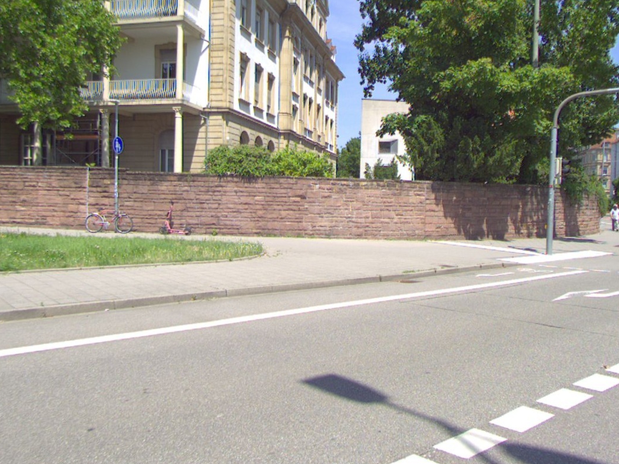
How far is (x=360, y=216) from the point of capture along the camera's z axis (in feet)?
74.1

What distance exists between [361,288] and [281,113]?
34437 millimetres

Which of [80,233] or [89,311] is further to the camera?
[80,233]

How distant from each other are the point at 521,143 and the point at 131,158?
22.0m

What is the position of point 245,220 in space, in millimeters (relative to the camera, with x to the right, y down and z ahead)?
(-2370, -417, 21597)

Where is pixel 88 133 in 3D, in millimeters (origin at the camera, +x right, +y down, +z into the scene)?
(-13636, -5838, 35171)

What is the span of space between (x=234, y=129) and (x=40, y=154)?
37.3 feet

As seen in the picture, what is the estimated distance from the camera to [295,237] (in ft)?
69.3

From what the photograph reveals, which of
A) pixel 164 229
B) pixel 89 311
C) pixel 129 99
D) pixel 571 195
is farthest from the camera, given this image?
pixel 129 99

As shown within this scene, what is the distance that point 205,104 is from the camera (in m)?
33.2

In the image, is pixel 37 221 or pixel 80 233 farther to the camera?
pixel 37 221

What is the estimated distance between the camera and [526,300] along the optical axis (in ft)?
32.6

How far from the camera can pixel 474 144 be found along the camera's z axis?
22740 mm

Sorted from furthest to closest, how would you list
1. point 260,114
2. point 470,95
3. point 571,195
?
point 260,114
point 571,195
point 470,95

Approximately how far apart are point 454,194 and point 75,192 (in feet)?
48.8

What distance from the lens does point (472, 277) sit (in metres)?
13.1

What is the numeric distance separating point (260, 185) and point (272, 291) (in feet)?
37.9

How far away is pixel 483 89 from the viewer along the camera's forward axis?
22973mm

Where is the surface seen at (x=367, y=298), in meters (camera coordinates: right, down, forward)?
(0.94, 1.04, 9.73)

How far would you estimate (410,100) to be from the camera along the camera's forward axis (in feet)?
82.9

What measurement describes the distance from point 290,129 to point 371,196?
2265 centimetres

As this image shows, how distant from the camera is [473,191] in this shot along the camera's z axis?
24574 millimetres
